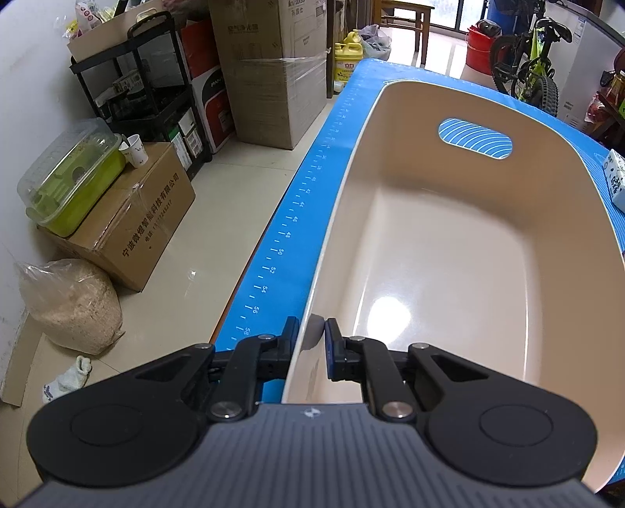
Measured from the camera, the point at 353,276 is 227 mm away.
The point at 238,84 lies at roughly 840 mm from the camera.
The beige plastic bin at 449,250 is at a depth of 248 mm.
